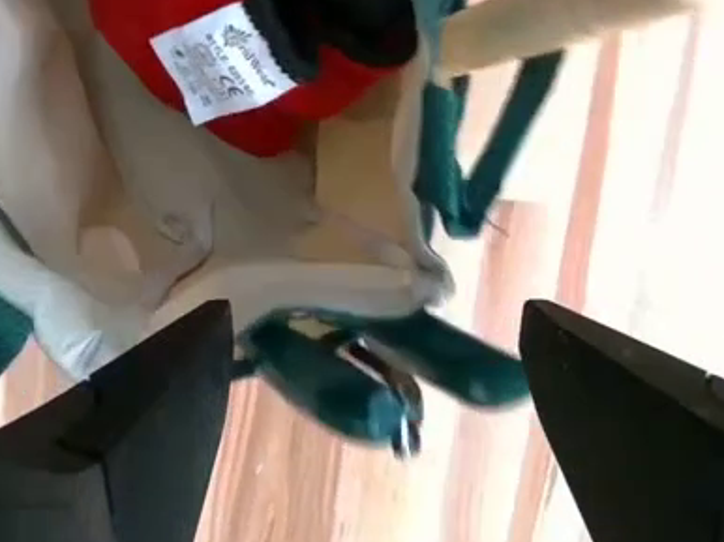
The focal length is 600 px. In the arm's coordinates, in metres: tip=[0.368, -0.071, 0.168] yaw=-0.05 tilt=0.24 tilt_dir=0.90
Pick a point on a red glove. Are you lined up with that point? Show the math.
Red glove: pixel (211, 19)
Spot straight below the gripper: (366, 283)
Offset right in the picture ≈ -0.033 m
Offset up in the picture ≈ 0.056 m
Picture right, in the arm's axes = (cos(yaw), sin(yaw)) = (cos(-0.05), sin(-0.05)) = (0.999, -0.050)
Picture up, in the arm's axes = (-sin(yaw), cos(yaw)) = (0.050, 0.999)
Move = offset right × picture right + offset up × picture up = -0.033 × (0.999, -0.050) + 0.056 × (0.050, 0.999) = (-0.030, 0.058) m
Target = tip + move = (0.368, -0.071) + (-0.030, 0.058) = (0.338, -0.013) m
Length of the move = √((-0.030)² + 0.058²) = 0.065 m
Lined up (within 0.02 m)? 0.065 ≥ 0.02, so no
